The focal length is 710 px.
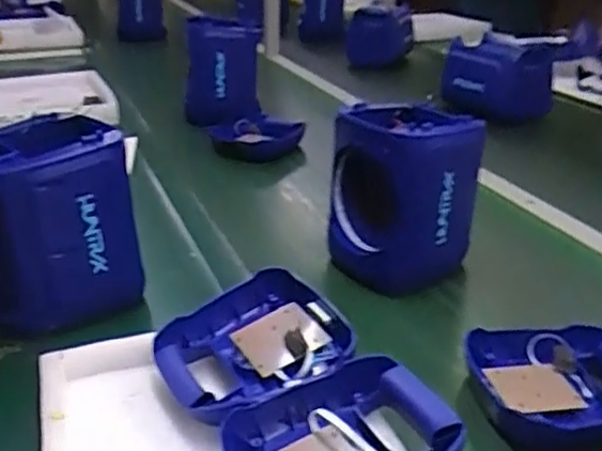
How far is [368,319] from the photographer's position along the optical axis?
1.026 metres

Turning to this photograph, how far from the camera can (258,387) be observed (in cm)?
67.5

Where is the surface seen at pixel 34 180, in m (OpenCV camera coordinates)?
(-0.292, -0.050, 0.776)

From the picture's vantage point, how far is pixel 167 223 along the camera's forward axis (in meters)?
1.065

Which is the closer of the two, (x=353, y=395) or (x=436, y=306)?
(x=353, y=395)

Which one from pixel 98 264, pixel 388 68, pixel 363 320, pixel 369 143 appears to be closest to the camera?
pixel 98 264

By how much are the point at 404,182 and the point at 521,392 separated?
29.0cm

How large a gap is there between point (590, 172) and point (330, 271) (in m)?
0.874

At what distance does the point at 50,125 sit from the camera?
2.878 ft

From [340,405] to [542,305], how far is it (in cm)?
54.9

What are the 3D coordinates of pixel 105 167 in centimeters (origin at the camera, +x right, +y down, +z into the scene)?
(-22.0, -6.5, 79.5)

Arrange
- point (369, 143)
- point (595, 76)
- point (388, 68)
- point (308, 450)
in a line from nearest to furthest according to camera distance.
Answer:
point (308, 450)
point (369, 143)
point (595, 76)
point (388, 68)

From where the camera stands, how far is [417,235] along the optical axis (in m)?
0.928

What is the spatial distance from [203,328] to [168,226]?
0.332 meters

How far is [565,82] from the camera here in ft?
6.552

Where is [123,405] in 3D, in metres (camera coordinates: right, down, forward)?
(-0.172, 0.175, 0.689)

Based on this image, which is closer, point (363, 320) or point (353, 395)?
point (353, 395)

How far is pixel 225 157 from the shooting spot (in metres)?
1.501

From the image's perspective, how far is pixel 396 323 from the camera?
3.344 ft

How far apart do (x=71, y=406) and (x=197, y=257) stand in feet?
1.310

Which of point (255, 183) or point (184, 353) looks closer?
point (184, 353)

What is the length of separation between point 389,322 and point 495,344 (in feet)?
0.794

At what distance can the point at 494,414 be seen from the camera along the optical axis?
0.711 metres
